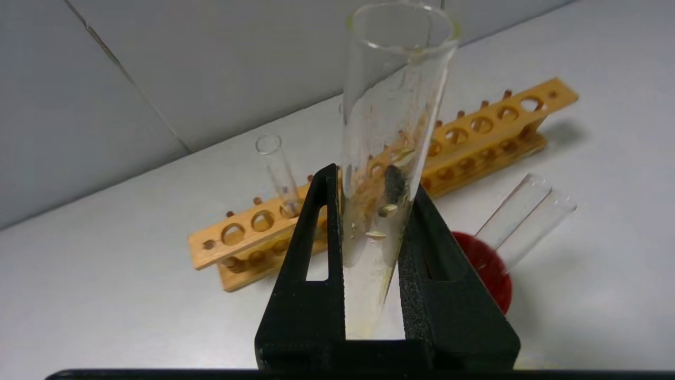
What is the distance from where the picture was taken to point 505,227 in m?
0.253

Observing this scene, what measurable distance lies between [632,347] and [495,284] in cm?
15.4

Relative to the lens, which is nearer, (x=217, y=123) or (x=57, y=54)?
(x=57, y=54)

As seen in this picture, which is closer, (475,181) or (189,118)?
(475,181)

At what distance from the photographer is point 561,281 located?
1.098ft

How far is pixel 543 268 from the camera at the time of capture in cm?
34.4

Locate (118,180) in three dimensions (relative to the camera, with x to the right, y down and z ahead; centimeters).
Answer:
(-31.1, -1.0, 48.7)

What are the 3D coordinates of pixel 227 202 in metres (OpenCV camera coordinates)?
(-0.138, 0.020, 0.439)

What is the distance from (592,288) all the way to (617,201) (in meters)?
0.109

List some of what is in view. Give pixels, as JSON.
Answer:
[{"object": "clear test tube", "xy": [392, 106]}]

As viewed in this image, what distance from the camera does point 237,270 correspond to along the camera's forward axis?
36.9 cm

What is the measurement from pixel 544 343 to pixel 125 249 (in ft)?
1.553

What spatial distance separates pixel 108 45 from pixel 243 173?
20.3cm

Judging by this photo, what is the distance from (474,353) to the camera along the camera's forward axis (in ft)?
0.210

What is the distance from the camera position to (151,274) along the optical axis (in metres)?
0.401

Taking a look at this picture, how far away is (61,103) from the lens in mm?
373

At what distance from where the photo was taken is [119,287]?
0.398 m

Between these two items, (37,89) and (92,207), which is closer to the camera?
(37,89)
